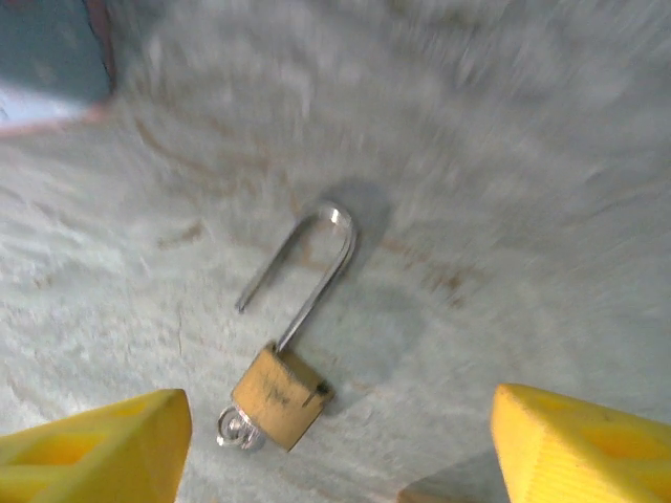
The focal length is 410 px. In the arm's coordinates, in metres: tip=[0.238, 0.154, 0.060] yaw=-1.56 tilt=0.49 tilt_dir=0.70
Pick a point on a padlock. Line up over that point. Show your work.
Padlock: pixel (279, 396)
Spot straight below the gripper: (387, 343)
Gap right in the picture ~ -0.035 m
Gap up in the picture ~ -0.019 m
Picture right, in the arm's axes = (cos(yaw), sin(yaw)) = (cos(-1.56), sin(-1.56)) = (0.011, -1.000)
Picture up, in the arm's axes = (-sin(yaw), cos(yaw)) = (1.000, 0.011)
Move = gap right * picture right + gap up * picture up = -0.035 * (0.011, -1.000) + (-0.019) * (1.000, 0.011) = (-0.019, 0.035) m
Goal = tip + move = (0.238, 0.154) + (-0.019, 0.035) = (0.219, 0.189) m
Distance to move = sqrt((-0.019)**2 + 0.035**2) = 0.040 m
Already lined up (within 0.02 m)? 0.040 >= 0.02, so no
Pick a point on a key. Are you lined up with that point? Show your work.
Key: pixel (239, 430)
Spot straight below the gripper: (387, 343)
Gap right in the picture ~ -0.059 m
Gap up in the picture ~ -0.041 m
Picture right, in the arm's axes = (cos(yaw), sin(yaw)) = (cos(-1.56), sin(-1.56)) = (0.011, -1.000)
Picture up, in the arm's axes = (-sin(yaw), cos(yaw)) = (1.000, 0.011)
Move = gap right * picture right + gap up * picture up = -0.059 * (0.011, -1.000) + (-0.041) * (1.000, 0.011) = (-0.042, 0.059) m
Goal = tip + move = (0.238, 0.154) + (-0.042, 0.059) = (0.196, 0.213) m
Distance to move = sqrt((-0.042)**2 + 0.059**2) = 0.072 m
Lined up (within 0.02 m)? 0.072 >= 0.02, so no
